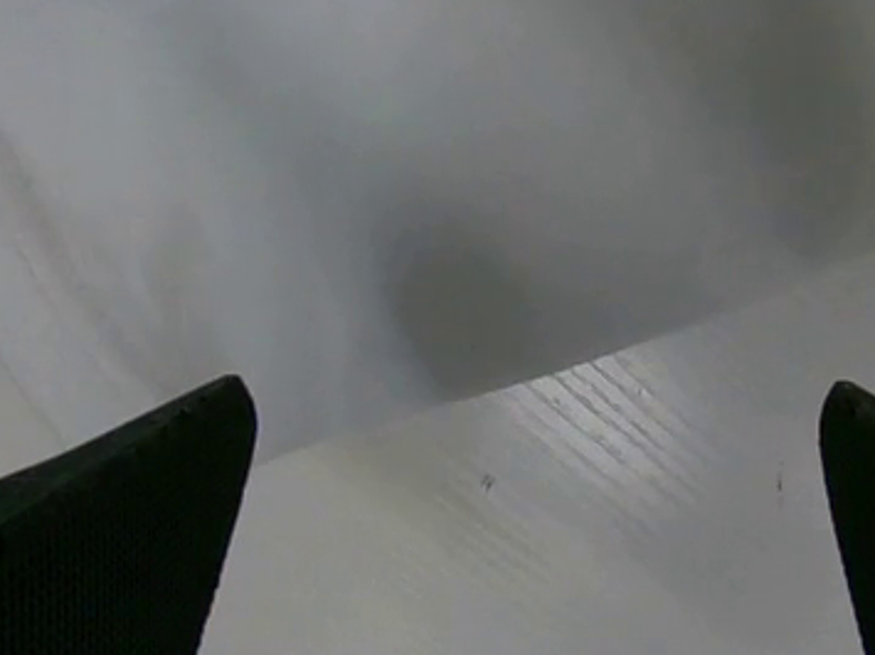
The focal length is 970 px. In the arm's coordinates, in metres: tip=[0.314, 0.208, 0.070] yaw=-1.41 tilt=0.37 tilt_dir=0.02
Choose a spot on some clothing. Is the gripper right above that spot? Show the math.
Clothing: at (378, 13)
Where the gripper would land: (530, 233)
Offset right in the image ≈ -0.026 m
Offset up in the image ≈ 0.047 m
Image right, in the arm's axes = (cos(yaw), sin(yaw)) = (cos(-1.41), sin(-1.41)) = (0.160, -0.987)
Image up, in the arm's axes = (-sin(yaw), cos(yaw)) = (0.987, 0.160)
Move = offset right * image right + offset up * image up = -0.026 * (0.160, -0.987) + 0.047 * (0.987, 0.160) = (0.042, 0.033) m
Goal = tip + move = (0.314, 0.208) + (0.042, 0.033) = (0.356, 0.241) m
Distance to move = sqrt(0.042^2 + 0.033^2) = 0.053 m
Lined up (within 0.02 m)? 0.053 >= 0.02, so no
